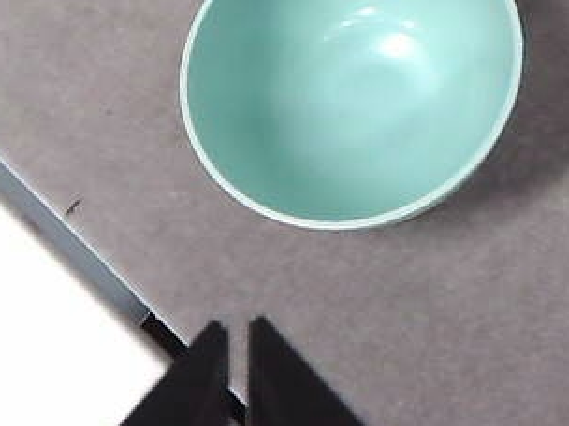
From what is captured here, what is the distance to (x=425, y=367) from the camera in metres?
0.313

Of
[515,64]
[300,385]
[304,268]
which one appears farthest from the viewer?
[304,268]

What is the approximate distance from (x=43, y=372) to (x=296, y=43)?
173 mm

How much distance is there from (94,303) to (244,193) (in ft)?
0.324

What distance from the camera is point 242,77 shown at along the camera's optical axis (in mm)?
329

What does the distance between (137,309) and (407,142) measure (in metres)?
0.131

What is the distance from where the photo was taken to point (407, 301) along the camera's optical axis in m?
0.321

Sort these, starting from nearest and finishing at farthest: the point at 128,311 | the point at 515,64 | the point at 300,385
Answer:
1. the point at 300,385
2. the point at 515,64
3. the point at 128,311

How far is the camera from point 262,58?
33.5 cm

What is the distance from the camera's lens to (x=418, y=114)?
13.08 inches

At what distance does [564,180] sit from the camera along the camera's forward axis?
1.032ft

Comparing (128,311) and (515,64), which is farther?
(128,311)

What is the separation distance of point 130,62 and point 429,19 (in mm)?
137

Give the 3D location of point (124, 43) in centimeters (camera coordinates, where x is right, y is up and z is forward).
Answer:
(-7.4, 7.8, 38.2)

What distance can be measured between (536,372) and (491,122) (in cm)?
8.8

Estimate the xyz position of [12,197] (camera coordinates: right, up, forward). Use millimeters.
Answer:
(-126, 7, 385)

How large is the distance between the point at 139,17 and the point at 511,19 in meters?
0.176

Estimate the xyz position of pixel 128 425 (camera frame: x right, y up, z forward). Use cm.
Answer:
(-1.7, -2.3, 9.2)

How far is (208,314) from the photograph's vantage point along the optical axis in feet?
1.119

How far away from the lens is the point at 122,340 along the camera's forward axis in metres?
0.350

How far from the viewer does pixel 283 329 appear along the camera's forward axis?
332mm

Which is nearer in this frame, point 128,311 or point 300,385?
point 300,385
